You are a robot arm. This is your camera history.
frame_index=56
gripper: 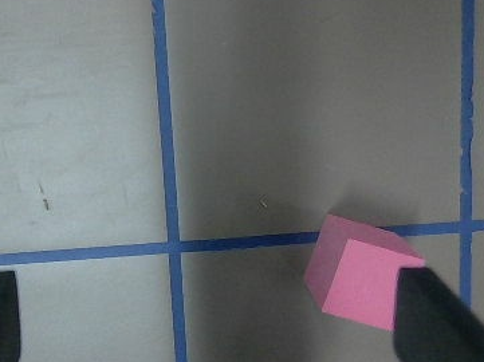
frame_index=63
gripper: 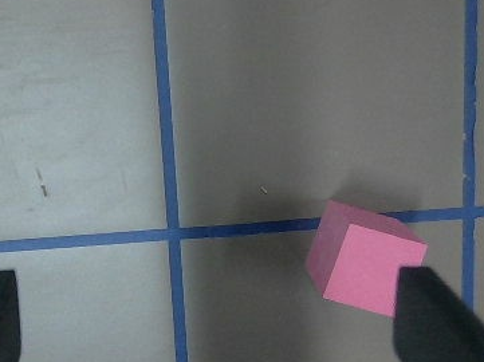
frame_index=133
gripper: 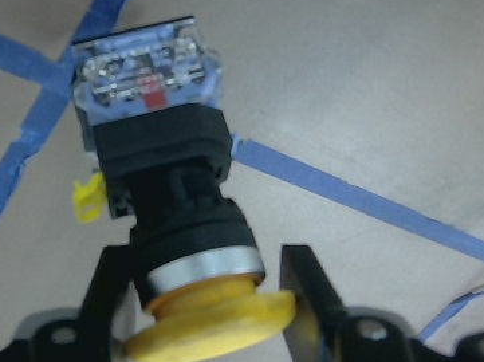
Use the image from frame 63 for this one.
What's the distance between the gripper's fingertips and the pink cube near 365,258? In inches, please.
It's 12.7 inches.
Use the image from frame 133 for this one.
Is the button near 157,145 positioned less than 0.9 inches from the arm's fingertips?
No
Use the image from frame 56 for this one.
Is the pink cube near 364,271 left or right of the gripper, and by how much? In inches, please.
Estimate: 5.1 inches right.
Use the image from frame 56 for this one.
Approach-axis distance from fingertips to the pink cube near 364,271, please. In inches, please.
Close to 10.9 inches.
